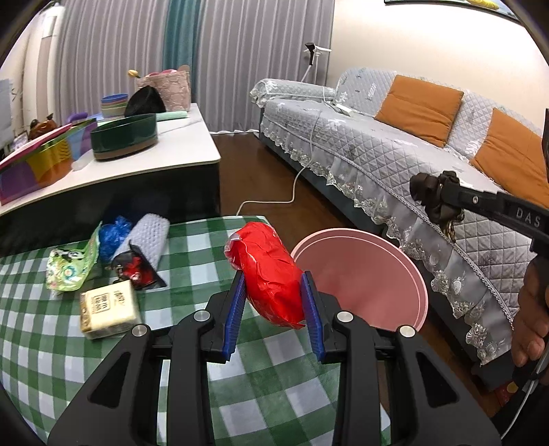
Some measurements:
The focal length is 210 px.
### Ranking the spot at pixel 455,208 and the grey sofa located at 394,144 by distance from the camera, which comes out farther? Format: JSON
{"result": "grey sofa located at 394,144"}

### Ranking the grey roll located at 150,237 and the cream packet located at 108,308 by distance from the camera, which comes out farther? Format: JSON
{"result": "grey roll"}

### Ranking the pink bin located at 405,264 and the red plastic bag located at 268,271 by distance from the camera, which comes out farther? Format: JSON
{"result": "pink bin"}

